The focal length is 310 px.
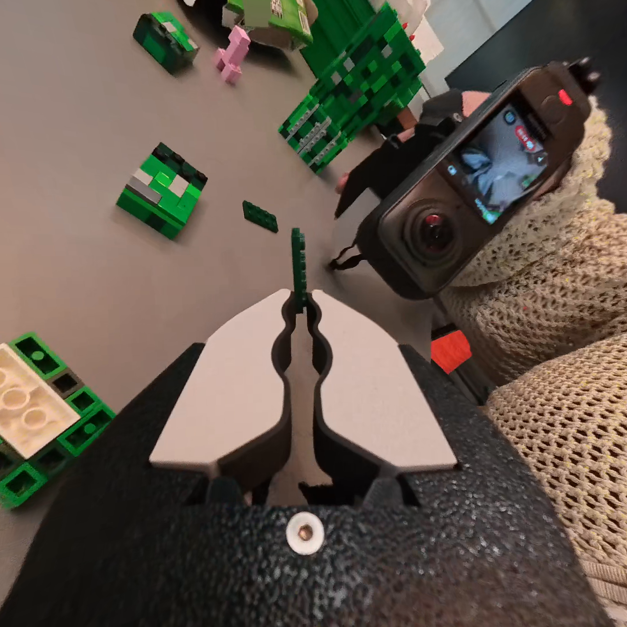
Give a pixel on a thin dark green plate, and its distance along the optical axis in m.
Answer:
(298,261), 0.122 m

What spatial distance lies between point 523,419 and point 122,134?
14.29 inches

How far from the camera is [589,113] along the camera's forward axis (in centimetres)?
13.4

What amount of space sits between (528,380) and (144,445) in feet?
1.130

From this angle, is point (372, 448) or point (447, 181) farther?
point (447, 181)

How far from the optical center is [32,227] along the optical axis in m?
0.126

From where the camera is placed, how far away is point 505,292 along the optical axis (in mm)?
331

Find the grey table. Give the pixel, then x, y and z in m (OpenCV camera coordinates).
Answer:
(49, 265), at (-0.109, -0.020, 0.125)

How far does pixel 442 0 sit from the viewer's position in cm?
313.0

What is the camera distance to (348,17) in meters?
0.517

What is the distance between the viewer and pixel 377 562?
0.046 m

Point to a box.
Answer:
[276, 10]

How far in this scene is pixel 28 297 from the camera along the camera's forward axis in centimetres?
11.5

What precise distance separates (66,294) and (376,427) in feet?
0.433

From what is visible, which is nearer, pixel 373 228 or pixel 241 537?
pixel 241 537

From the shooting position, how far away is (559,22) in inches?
79.53

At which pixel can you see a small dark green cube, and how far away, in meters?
(164,42), 0.233 meters

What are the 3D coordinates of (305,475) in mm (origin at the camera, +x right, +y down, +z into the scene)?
(-5, 91, 175)

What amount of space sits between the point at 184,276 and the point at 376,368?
0.129 meters

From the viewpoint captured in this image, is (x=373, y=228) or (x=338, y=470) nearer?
(x=338, y=470)

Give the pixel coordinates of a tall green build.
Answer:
(356, 90)

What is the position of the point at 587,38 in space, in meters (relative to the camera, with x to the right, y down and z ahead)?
(1.688, -1.699, 2.021)
